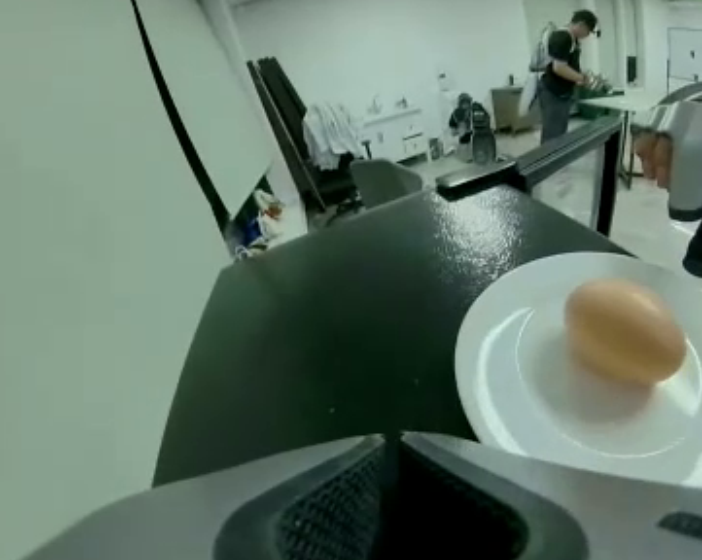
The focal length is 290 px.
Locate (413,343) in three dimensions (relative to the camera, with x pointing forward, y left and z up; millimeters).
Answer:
(180, -39, -40)

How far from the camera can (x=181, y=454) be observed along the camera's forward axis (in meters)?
0.170

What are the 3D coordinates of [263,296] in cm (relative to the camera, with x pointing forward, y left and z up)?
(27.4, 8.2, -1.5)

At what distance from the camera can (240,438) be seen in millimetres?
168

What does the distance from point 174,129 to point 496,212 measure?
1529 mm

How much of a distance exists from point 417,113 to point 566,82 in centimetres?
202.7

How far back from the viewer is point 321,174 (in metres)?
3.076

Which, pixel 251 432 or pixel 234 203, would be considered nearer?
pixel 251 432

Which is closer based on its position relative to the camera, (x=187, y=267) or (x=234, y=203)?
(x=187, y=267)

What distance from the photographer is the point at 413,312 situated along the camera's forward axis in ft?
0.656

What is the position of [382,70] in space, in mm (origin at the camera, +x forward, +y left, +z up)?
(3371, -334, 2720)

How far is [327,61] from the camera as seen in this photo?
10.581 feet

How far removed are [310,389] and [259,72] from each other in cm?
337.1

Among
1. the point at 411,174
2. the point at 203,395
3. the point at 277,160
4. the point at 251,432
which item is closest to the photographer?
the point at 251,432

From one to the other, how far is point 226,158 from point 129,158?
0.948 meters

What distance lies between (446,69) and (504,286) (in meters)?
4.540

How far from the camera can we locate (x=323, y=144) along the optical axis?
9.151ft

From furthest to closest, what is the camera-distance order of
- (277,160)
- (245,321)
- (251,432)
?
(277,160), (245,321), (251,432)

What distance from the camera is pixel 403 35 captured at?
318.3 cm

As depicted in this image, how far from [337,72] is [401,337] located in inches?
161.27

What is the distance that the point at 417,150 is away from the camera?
3.790 m

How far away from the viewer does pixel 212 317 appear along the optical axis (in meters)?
0.279

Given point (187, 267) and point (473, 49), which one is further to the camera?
point (473, 49)
